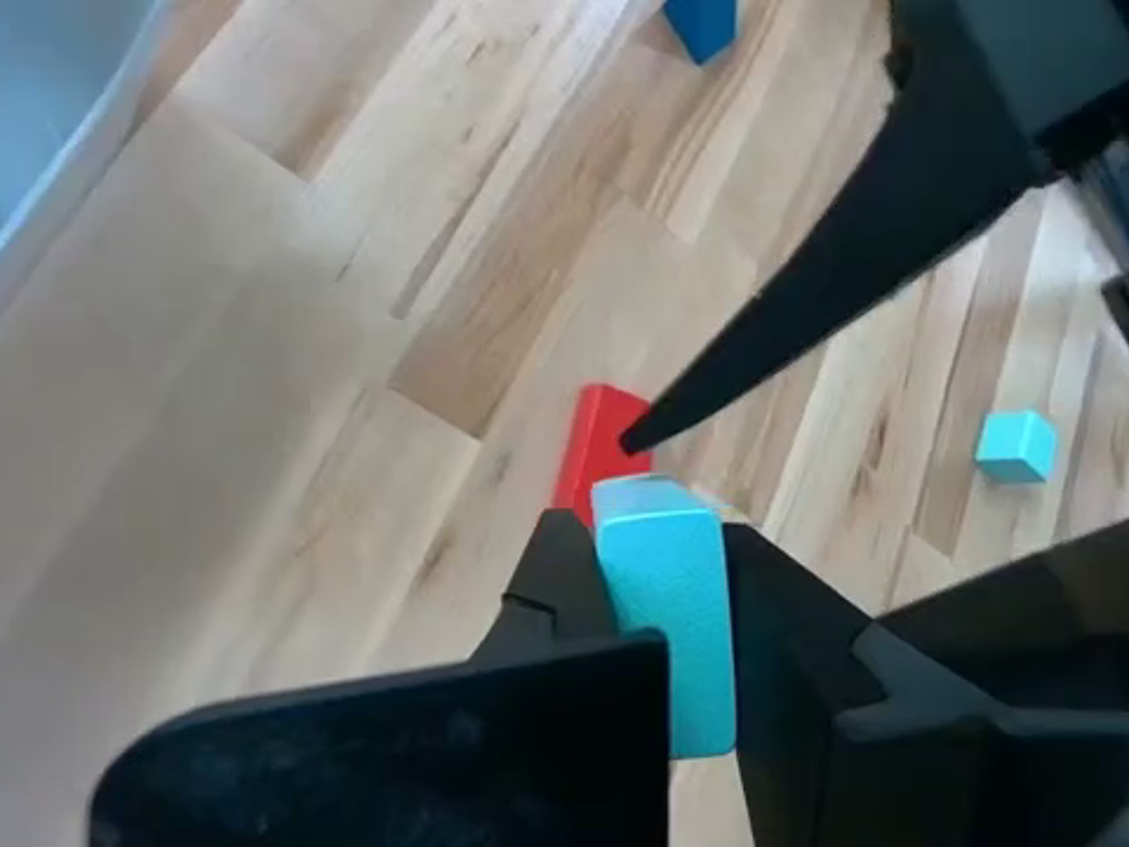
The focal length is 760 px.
- Before the grasp: does the light teal block near (1017, 438) fit within a 17 millimetres grip aperture? Answer yes or no.
- no
